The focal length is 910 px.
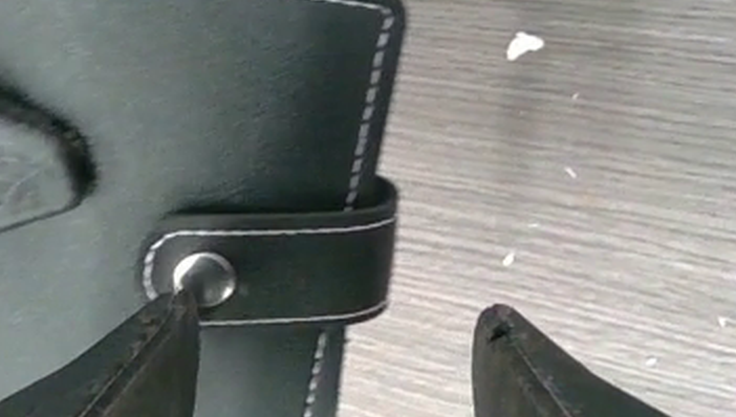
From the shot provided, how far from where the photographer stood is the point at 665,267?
0.820ft

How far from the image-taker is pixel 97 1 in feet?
0.46

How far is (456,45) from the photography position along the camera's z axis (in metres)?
0.26

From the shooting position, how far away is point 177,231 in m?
0.15

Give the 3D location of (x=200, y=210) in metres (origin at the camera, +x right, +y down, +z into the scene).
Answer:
(-0.028, 0.000, 0.150)

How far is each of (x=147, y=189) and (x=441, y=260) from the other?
0.471ft

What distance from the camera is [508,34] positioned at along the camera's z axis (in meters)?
0.25

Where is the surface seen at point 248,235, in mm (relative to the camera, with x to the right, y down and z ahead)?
(-19, 4, 147)

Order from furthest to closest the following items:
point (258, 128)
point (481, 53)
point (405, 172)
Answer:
point (405, 172) → point (481, 53) → point (258, 128)

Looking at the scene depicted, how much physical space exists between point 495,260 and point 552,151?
0.04m

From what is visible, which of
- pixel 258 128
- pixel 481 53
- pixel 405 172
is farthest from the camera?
pixel 405 172

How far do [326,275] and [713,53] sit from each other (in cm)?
13.2

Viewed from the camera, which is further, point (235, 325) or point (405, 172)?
point (405, 172)

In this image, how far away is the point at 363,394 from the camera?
306 millimetres

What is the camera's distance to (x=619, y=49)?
0.24 metres

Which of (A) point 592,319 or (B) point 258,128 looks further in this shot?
(A) point 592,319

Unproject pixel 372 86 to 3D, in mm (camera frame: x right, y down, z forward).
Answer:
(1, -19, 144)

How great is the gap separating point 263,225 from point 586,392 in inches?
2.54

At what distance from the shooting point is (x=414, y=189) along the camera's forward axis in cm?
27.6

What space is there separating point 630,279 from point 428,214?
2.42 inches

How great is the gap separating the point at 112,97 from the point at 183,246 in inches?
1.04

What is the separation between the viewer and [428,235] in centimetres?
27.8
